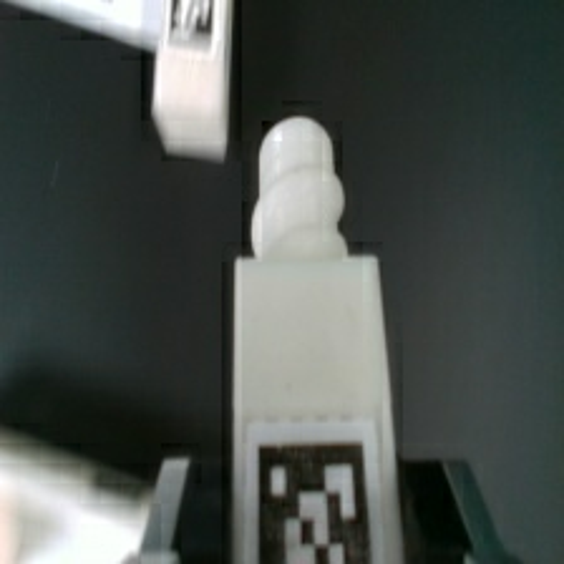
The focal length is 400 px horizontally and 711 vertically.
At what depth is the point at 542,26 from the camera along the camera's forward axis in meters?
0.23

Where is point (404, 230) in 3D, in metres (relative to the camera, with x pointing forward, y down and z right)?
(0.213, -0.014, 0.063)

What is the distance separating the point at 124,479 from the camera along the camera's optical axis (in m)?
0.19

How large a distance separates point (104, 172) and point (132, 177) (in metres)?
0.01

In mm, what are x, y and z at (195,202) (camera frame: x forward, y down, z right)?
(205, -22, -47)

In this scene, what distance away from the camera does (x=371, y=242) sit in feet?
0.69

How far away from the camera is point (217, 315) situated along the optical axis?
0.20m

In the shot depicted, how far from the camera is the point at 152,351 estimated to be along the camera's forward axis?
0.645ft

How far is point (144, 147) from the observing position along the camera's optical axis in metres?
0.20

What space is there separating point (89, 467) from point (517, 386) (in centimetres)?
21.6

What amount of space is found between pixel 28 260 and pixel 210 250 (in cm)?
8.7

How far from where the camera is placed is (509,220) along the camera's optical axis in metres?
0.22

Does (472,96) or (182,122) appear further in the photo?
(472,96)

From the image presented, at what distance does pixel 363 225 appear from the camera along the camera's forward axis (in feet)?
0.69

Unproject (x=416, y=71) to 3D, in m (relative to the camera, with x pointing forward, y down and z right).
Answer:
(0.222, -0.064, 0.073)

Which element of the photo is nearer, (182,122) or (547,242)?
(182,122)

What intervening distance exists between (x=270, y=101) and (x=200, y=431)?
4.05 inches

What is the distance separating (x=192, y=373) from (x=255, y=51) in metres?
0.10

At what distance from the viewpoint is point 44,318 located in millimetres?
193

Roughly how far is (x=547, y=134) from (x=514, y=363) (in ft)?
0.25
